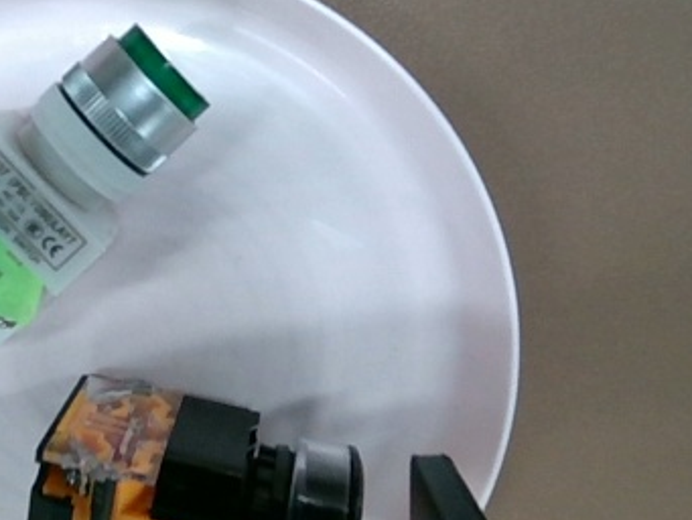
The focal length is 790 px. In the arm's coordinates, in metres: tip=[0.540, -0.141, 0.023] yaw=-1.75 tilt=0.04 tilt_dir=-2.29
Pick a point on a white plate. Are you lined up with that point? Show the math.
White plate: pixel (303, 273)
Going straight down, the gripper lands at: (178, 472)
Error right in the picture: about 0.030 m
Error up in the picture: about 0.035 m
Picture right, in the arm's axes = (cos(yaw), sin(yaw)) = (cos(-1.75), sin(-1.75)) = (-0.178, -0.984)
Picture up, in the arm's axes = (-sin(yaw), cos(yaw)) = (0.984, -0.178)
Move = error right * picture right + error up * picture up = 0.030 * (-0.178, -0.984) + 0.035 * (0.984, -0.178) = (0.029, -0.036) m
Target = tip + move = (0.540, -0.141) + (0.029, -0.036) = (0.569, -0.177) m
Distance to move = sqrt(0.029^2 + (-0.036)^2) = 0.046 m
Lined up (within 0.02 m)? 0.046 >= 0.02, so no
